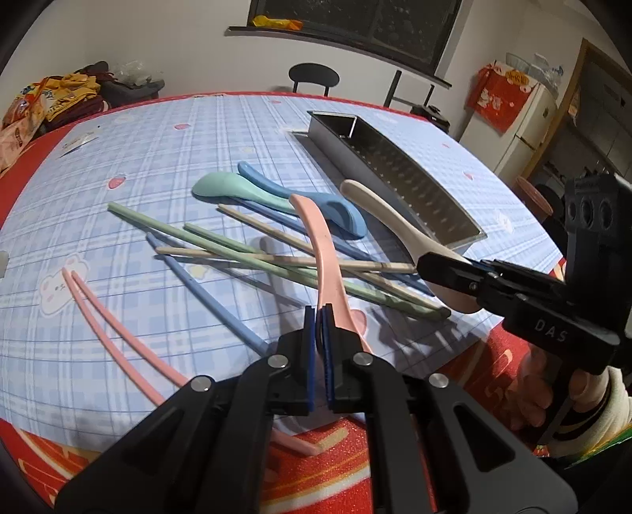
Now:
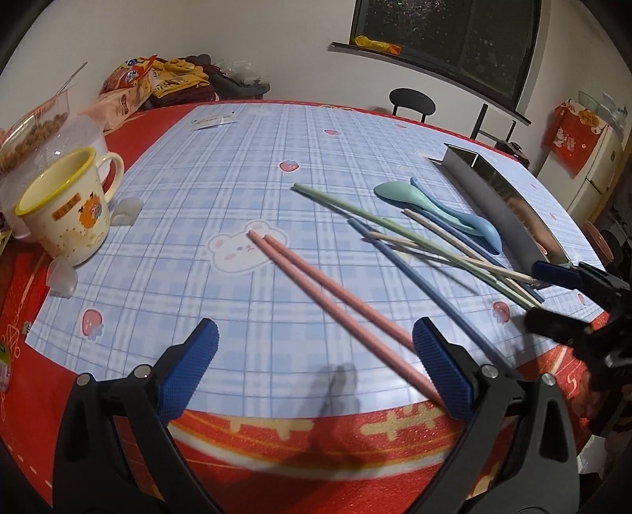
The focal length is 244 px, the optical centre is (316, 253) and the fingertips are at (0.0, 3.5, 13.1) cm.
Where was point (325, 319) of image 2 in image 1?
[106, 357]
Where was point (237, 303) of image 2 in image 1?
[52, 344]
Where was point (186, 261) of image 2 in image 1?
[27, 308]
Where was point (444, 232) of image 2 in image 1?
[267, 225]
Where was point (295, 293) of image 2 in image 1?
[86, 330]
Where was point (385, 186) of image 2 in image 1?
[202, 181]
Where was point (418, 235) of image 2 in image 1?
[220, 238]
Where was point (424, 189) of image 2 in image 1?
[258, 172]
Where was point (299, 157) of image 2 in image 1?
[131, 167]
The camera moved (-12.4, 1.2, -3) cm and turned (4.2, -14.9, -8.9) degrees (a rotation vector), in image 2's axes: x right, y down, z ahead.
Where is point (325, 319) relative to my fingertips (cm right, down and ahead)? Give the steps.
Match in image 1: (106, 357)
Lens distortion: too large to triangulate
Depth ~ 16.2 cm
Right of the camera = (x - centre x) * depth / focal length = (325 - 316) * 16.2 / 244 = 0.6 cm
Down from the camera = (y - centre y) * depth / focal length = (319 - 253) * 16.2 / 244 = 4.4 cm
Offset = (right, down, depth) - fingertips = (0.6, 4.4, 16.2) - (0.0, 3.5, 13.1) = (0.6, 0.9, 3.1) cm
Between the fingers? no
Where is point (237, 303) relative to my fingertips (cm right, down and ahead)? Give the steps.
Match in image 1: (52, 344)
Lens distortion: too large to triangulate
Depth ~ 16.1 cm
Right of the camera ~ -5.5 cm
Down from the camera ~ 3.5 cm
Offset = (right, down, depth) - fingertips = (-5.5, 3.5, 16.1) - (0.0, 3.5, 13.1) = (-5.5, 0.0, 3.0) cm
Between the fingers? no
